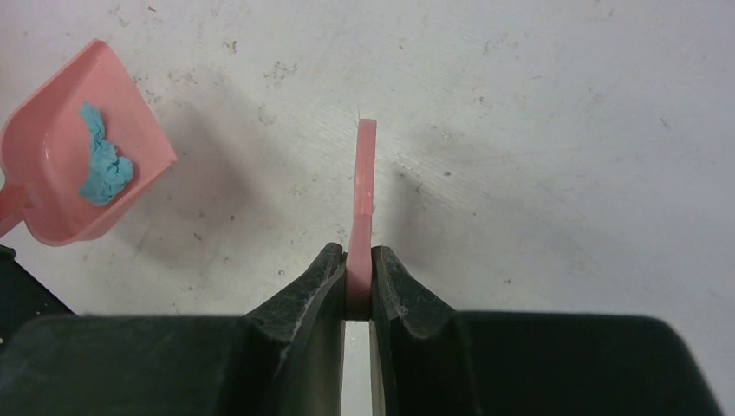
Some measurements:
Which is closer to the gripper's jaws: the pink brush near (x=358, y=264), or the dustpan near (x=44, y=145)?
My pick is the pink brush.
